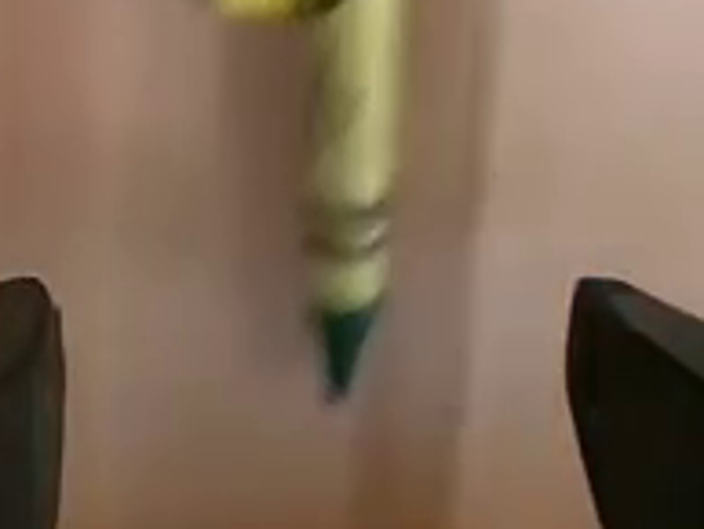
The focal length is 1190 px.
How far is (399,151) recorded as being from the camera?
5.04 inches

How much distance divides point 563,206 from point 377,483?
0.129 ft

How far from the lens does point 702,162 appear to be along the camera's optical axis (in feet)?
0.428

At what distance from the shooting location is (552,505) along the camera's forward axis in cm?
14.5

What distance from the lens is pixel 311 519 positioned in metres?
0.145

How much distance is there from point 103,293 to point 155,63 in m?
0.027

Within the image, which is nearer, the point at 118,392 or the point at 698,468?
the point at 698,468

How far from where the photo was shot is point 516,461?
0.142 meters

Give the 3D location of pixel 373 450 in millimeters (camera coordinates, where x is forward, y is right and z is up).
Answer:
(142, 2, -21)

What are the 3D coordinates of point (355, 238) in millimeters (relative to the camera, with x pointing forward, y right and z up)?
(129, 0, 3)

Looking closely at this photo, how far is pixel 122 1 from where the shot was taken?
0.401 ft

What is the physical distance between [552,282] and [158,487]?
2.04 inches

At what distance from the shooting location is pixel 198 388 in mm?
139

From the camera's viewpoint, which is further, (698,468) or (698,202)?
(698,202)

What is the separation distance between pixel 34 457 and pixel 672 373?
0.047 metres

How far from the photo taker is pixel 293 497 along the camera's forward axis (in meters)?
0.144

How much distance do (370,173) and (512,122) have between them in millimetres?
16

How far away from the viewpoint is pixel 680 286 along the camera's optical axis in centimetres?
13.5

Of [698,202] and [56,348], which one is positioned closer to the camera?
[56,348]

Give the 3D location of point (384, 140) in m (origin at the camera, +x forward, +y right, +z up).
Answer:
(0.125, 0.003, 0.013)

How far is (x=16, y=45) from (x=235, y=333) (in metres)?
0.041
